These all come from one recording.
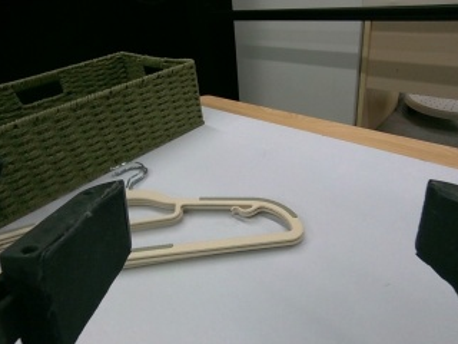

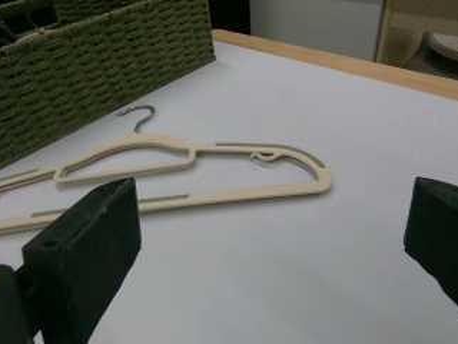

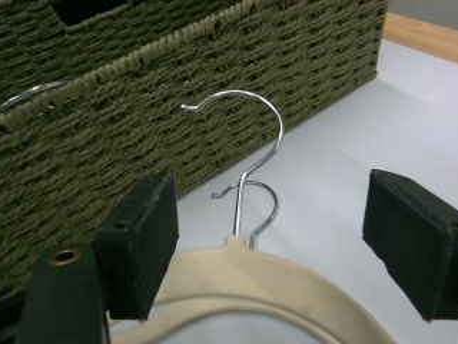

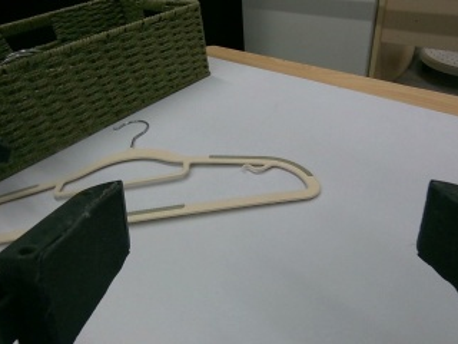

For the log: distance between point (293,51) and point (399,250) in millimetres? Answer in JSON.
{"value_mm": 1568}
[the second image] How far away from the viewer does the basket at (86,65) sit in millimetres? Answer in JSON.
{"value_mm": 404}
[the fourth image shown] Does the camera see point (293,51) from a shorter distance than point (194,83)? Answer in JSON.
{"value": false}
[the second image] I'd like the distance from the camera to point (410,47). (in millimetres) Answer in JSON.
{"value_mm": 1621}
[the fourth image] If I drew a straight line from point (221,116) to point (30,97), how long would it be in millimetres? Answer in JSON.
{"value_mm": 236}
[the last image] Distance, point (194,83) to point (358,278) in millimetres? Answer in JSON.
{"value_mm": 423}
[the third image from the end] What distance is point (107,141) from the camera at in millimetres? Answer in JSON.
{"value_mm": 392}
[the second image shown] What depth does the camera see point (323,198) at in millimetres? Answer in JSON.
{"value_mm": 281}
